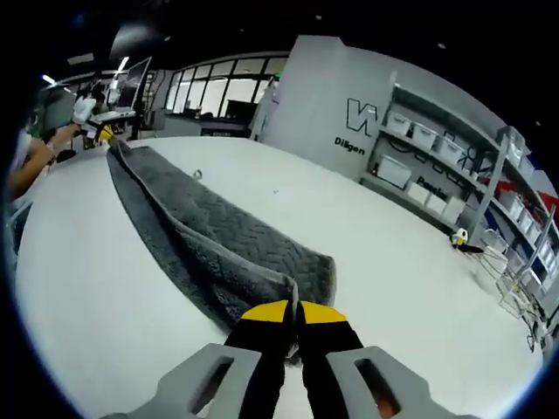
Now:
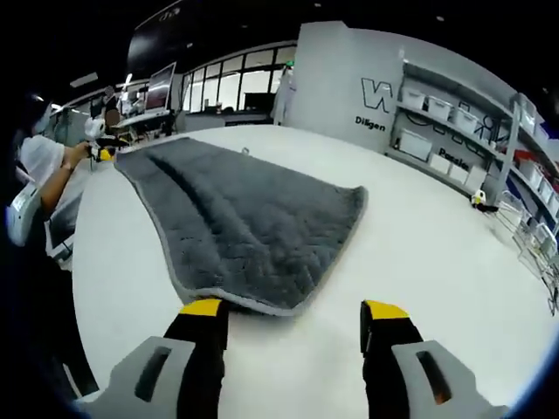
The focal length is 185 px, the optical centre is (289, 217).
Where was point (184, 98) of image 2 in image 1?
[170, 96]
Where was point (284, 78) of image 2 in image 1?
[269, 90]
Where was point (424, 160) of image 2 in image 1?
[401, 187]
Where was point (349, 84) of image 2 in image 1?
[334, 103]
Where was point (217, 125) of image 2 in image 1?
[191, 131]
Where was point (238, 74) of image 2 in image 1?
[225, 79]
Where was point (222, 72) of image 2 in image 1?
[210, 75]
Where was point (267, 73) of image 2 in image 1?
[254, 82]
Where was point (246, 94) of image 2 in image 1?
[229, 101]
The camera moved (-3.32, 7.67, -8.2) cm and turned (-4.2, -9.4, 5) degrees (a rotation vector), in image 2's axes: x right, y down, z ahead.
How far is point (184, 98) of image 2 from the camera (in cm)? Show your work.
In image 1: (170, 96)
Lens distortion: too large to triangulate
Estimated depth ≈ 502.2 cm
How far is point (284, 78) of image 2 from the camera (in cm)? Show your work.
In image 1: (269, 90)
Lens distortion: too large to triangulate
Estimated depth ≈ 218.8 cm
